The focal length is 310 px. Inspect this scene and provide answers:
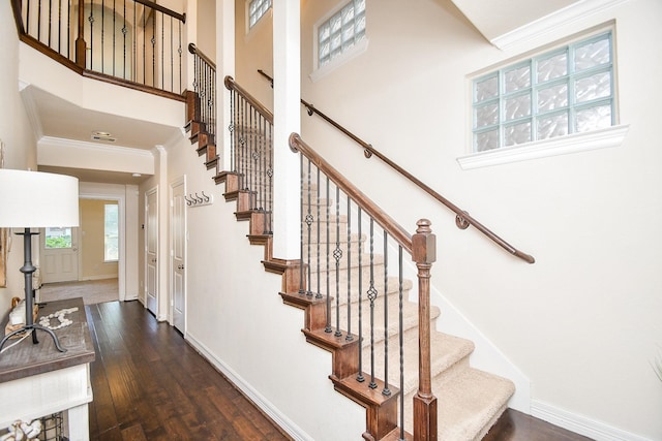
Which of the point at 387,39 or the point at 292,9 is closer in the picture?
the point at 292,9

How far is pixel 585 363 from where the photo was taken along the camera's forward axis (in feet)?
6.14

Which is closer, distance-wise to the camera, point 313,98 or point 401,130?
point 401,130

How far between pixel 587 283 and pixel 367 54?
2735 millimetres

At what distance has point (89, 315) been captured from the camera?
475cm

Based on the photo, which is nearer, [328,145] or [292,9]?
[292,9]

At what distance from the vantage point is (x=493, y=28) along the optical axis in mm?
2082

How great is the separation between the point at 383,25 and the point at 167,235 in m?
3.95

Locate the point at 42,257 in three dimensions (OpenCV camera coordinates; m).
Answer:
(-7.07, 0.91, 7.54)

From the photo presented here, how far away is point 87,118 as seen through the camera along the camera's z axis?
3.28 meters

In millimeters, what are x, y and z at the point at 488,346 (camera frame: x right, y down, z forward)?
(1154, 923, 2248)

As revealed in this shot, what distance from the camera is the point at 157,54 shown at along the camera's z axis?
4754mm

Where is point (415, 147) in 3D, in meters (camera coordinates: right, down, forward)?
(0.76, -0.66, 2.76)

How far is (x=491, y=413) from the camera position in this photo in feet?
5.84

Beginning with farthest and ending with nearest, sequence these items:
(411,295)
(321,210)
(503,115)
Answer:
1. (321,210)
2. (411,295)
3. (503,115)

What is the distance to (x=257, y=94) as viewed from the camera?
5.08 meters

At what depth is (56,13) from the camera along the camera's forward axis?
13.2ft

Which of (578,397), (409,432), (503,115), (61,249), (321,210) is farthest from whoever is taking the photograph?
(61,249)

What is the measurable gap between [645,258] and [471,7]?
1778 mm

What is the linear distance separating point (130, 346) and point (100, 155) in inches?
106

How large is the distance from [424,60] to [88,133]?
3994 millimetres

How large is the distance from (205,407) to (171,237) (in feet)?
8.94

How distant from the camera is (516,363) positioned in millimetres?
2139
